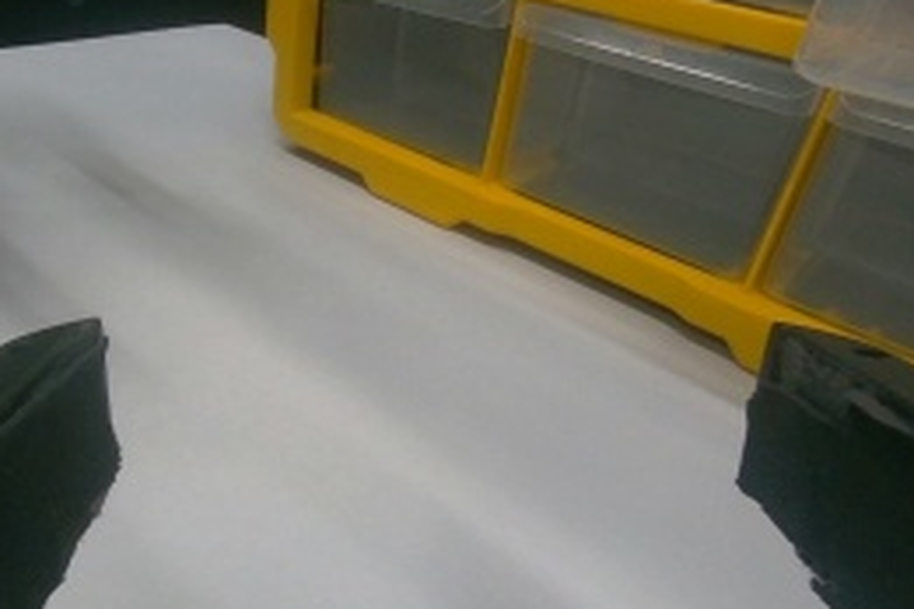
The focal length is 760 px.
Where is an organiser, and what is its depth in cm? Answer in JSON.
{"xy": [663, 120], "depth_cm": 28.9}
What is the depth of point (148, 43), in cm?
60.6
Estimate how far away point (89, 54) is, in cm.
56.9
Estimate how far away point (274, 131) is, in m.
0.46
